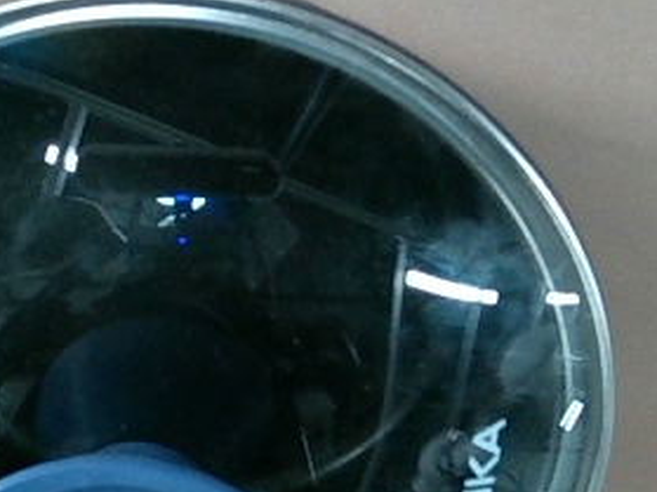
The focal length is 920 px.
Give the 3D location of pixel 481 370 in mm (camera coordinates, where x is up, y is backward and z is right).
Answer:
(-25, -189, 30)

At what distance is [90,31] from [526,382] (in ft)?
0.35

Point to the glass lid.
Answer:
(366,262)

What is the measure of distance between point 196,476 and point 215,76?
0.08 metres

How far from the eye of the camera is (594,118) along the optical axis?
9.77 inches

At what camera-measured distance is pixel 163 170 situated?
0.595ft

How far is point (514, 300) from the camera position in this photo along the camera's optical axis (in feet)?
0.60

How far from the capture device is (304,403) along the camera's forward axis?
198 millimetres

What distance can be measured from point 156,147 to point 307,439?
0.07 metres

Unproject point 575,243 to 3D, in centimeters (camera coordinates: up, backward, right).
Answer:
(0.0, -17.7, 4.5)

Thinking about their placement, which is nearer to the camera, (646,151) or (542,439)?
(542,439)

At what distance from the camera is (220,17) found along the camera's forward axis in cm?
15.5

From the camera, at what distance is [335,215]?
0.19m

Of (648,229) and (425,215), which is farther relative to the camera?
(648,229)

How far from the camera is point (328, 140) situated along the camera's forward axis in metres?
0.18

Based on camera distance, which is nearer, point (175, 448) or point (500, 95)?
point (175, 448)

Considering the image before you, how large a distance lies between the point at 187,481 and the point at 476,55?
0.15 meters

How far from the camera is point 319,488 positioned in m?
0.20
